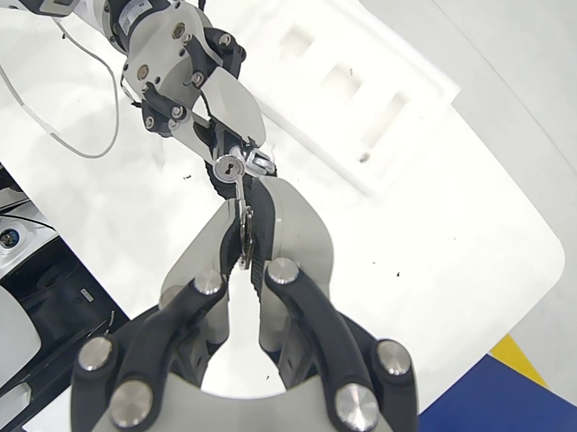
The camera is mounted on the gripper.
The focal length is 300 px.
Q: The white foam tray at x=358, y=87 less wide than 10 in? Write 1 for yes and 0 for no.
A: 1
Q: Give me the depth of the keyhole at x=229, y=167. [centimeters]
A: 18.1
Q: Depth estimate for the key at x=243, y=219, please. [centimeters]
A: 11.5
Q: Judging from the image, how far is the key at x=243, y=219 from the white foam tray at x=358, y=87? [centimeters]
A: 40.5
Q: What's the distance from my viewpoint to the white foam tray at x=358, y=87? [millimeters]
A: 442
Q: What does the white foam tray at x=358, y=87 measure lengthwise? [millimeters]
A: 325
